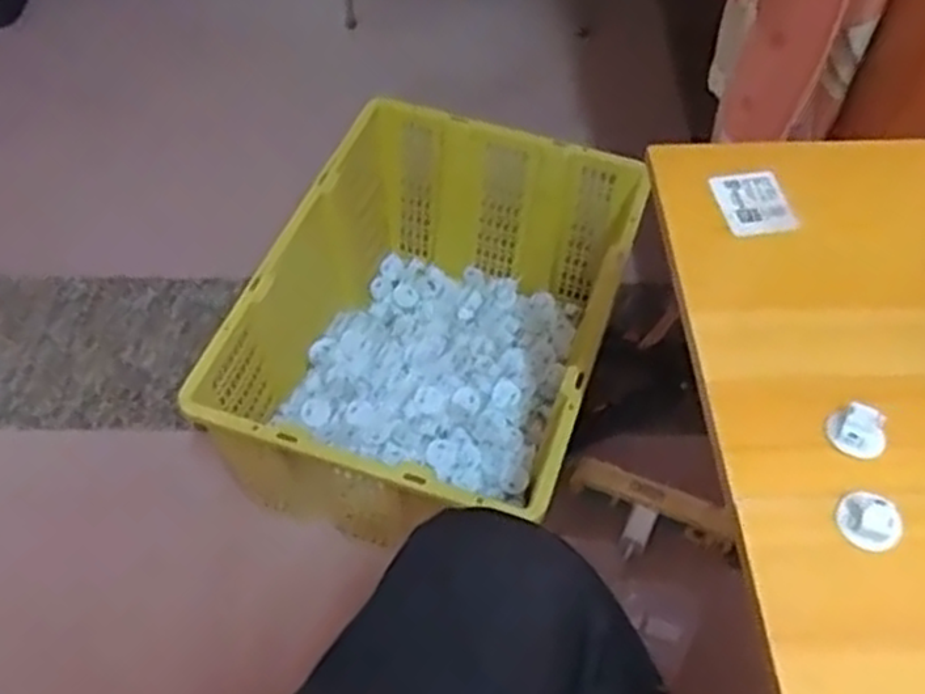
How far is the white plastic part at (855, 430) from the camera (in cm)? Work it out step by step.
Edge pixels: (825, 431), (884, 431)
Physical size ≈ 3.4 cm
Apparent size = 884 - 825 = 59 px
Focal length ≈ 900 px
Distance from the camera = focal length × physical size / apparent size = 900 × 3.4 / 59 = 51.9 cm
